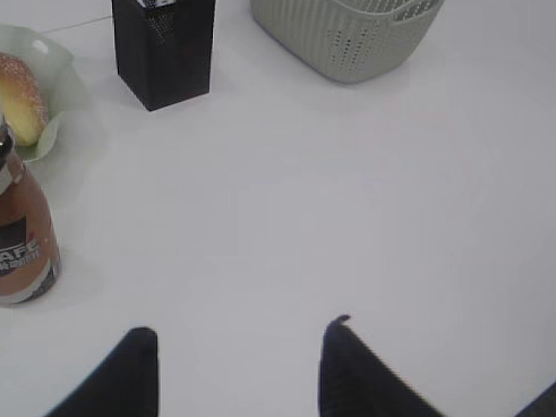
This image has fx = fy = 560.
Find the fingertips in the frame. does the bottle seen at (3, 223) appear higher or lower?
The bottle seen at (3, 223) is higher in the frame.

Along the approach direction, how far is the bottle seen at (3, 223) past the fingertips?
Close to 0.216 m.

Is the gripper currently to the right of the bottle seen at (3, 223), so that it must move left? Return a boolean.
true

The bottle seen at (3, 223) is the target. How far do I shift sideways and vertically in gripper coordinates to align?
Move 0.141 m to the left and 0.052 m down.

